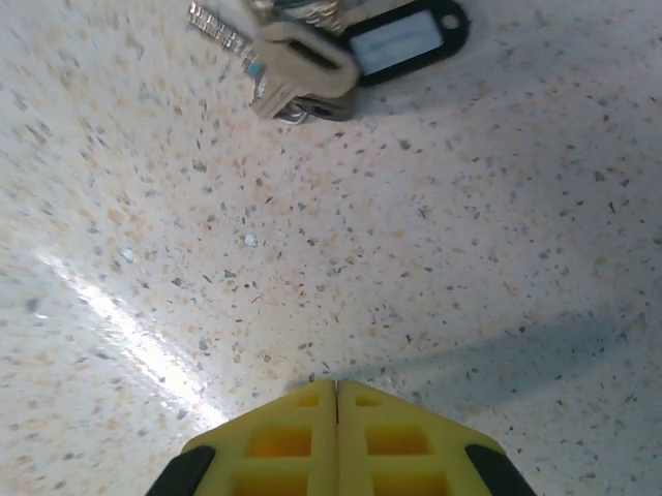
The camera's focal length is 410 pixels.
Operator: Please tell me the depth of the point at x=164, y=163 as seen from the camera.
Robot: 13.6 centimeters
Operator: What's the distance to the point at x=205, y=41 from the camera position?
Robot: 13.7 centimeters
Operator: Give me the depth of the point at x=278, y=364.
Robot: 13.8 centimeters
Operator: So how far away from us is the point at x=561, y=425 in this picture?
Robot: 14.3 centimeters
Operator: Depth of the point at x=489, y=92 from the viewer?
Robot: 14.1 centimeters
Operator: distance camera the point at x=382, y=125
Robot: 13.9 centimeters
